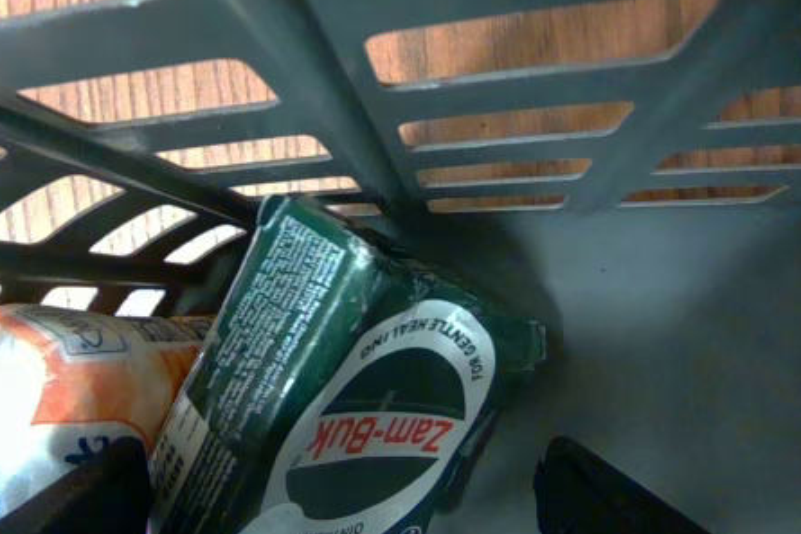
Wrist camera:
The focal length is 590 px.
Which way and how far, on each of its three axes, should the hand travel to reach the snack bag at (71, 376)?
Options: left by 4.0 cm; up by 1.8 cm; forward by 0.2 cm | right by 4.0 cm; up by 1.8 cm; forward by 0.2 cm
left by 4.0 cm; up by 1.8 cm; forward by 0.2 cm
